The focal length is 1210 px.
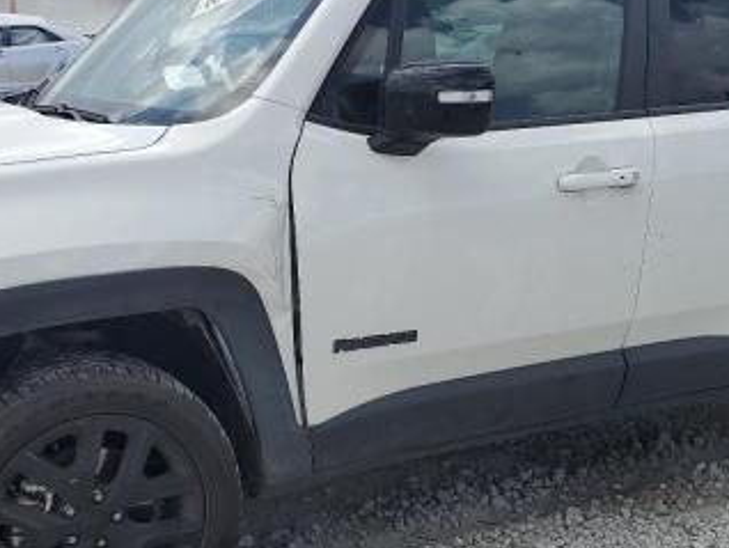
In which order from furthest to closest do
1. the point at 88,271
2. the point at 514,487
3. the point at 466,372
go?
the point at 514,487, the point at 466,372, the point at 88,271

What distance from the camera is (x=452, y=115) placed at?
9.91 ft

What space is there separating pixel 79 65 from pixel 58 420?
1.55 meters

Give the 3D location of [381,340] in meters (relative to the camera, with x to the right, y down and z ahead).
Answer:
(0.05, 0.18, 3.25)

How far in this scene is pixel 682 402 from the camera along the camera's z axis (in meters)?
3.95

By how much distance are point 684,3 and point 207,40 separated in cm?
150

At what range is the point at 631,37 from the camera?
12.3ft

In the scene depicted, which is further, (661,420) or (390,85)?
(661,420)

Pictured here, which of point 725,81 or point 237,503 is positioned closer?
point 237,503

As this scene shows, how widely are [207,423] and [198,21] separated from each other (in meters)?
1.29

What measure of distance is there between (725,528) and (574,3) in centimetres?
175

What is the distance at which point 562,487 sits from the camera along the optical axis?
4.24 m

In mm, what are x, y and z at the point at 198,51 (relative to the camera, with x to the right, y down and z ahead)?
(-478, -637, 3485)

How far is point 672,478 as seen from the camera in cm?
436

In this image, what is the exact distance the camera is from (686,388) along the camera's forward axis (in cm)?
392

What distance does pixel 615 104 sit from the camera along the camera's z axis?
12.1ft

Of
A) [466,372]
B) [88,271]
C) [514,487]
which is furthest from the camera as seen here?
[514,487]

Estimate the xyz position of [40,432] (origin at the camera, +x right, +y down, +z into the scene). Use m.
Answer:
(-0.77, 0.37, 2.82)

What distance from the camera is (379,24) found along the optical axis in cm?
332

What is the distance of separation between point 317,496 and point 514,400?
91cm

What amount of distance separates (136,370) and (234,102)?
75 centimetres

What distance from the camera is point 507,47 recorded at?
11.6ft

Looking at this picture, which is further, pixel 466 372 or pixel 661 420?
pixel 661 420
